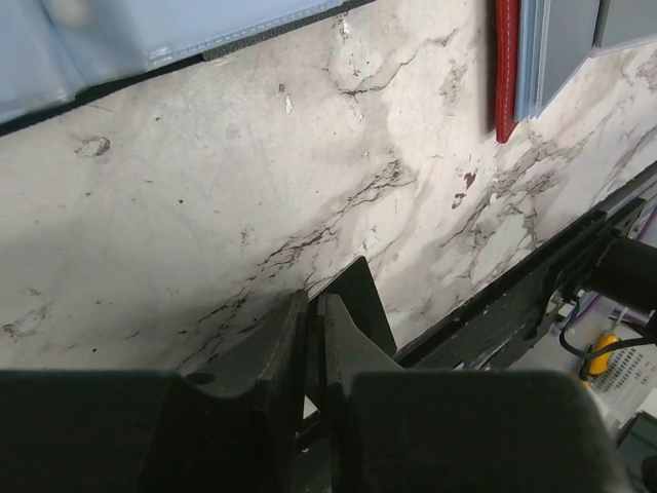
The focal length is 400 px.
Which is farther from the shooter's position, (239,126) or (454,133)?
(454,133)

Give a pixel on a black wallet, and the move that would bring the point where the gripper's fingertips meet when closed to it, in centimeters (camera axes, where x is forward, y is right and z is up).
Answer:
[220,51], offset (-5.9, -1.8, 6.4)

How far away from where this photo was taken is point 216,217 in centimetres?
11.4

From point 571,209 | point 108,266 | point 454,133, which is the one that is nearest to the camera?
point 108,266

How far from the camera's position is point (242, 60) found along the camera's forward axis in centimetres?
9.9

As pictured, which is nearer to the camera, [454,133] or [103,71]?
[103,71]

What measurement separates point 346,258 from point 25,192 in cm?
10.6

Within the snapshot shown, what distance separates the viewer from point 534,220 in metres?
0.273

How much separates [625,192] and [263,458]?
0.471 meters

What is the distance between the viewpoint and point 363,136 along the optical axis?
0.136 m

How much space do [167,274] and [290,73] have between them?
2.55 inches

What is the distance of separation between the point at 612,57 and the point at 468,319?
0.607ft

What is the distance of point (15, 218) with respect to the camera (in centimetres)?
8.3

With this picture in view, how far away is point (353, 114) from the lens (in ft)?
0.425

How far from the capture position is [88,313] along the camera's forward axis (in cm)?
10.3

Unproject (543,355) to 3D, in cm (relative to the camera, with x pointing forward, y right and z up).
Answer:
(48.1, 25.5, -12.6)

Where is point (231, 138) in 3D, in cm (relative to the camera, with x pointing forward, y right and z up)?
(10.6, -2.7, 3.0)

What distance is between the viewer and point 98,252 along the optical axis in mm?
97
